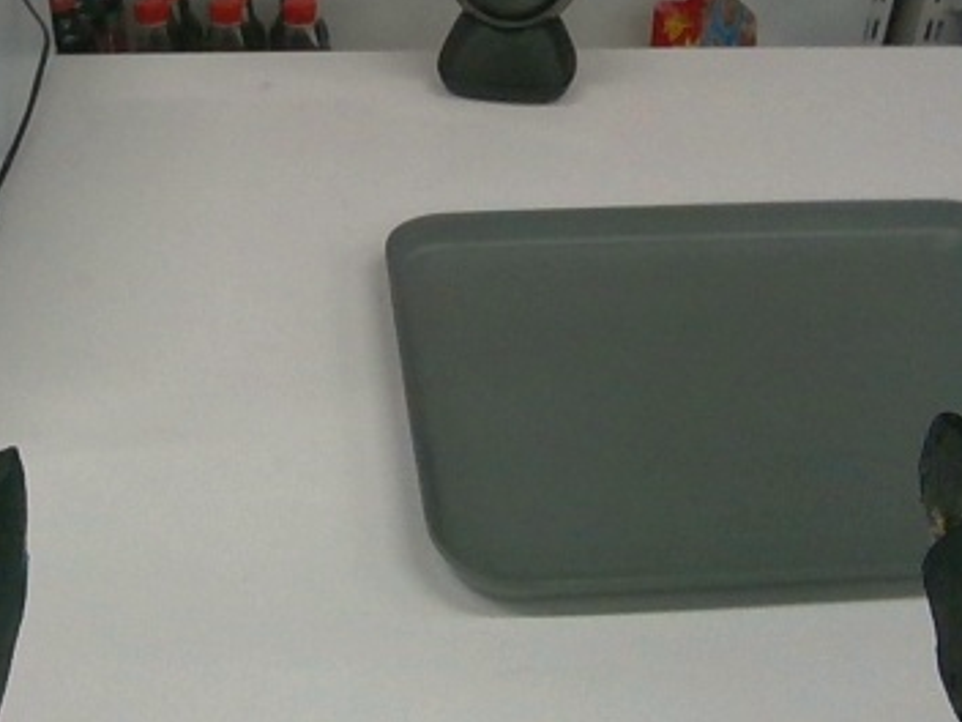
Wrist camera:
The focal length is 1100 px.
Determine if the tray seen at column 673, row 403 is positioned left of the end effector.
No.
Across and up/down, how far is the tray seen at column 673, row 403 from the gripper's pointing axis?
Right: 12.9 centimetres, down: 24.3 centimetres.
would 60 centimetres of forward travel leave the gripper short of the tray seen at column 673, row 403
No.
